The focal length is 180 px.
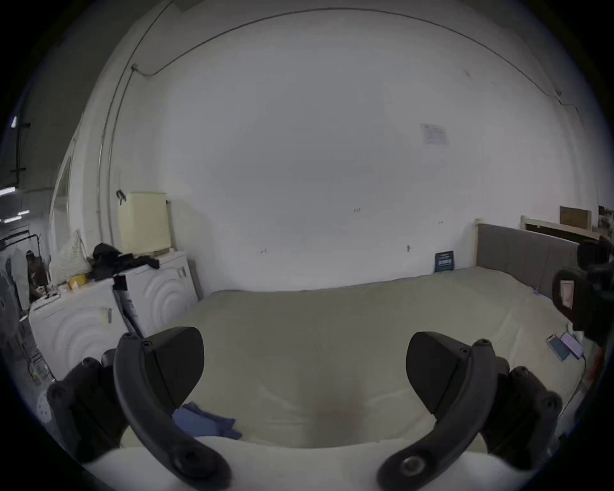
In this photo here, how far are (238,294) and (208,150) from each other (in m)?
1.097

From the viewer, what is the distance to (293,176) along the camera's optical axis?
3.606 ft

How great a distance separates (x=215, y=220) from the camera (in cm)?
121.6

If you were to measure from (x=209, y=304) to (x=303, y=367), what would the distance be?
0.806 metres

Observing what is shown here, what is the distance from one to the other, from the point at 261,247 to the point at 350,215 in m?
0.624

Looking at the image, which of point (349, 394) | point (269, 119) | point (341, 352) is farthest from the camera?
point (269, 119)

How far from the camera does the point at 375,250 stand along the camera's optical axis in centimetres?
111.8

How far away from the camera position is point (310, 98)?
977 millimetres

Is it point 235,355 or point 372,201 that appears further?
point 372,201

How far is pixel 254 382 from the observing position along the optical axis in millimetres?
432

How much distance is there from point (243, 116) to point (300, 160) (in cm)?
58.2

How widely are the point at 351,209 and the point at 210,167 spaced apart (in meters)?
1.059

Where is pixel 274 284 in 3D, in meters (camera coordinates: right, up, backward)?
(-0.230, -0.265, -1.239)

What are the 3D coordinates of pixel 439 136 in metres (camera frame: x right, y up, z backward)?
(0.944, 0.791, -0.912)

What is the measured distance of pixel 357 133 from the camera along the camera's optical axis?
0.996 meters

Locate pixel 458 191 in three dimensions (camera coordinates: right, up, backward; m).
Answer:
(1.087, 0.393, -0.968)

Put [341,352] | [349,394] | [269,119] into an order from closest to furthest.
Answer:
[349,394], [341,352], [269,119]

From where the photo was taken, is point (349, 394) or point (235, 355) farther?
point (235, 355)

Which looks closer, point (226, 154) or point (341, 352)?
point (341, 352)

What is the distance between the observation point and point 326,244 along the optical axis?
1.148 metres

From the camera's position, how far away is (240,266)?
125.1 centimetres

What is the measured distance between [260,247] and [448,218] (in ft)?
4.409

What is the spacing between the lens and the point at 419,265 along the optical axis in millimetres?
1097
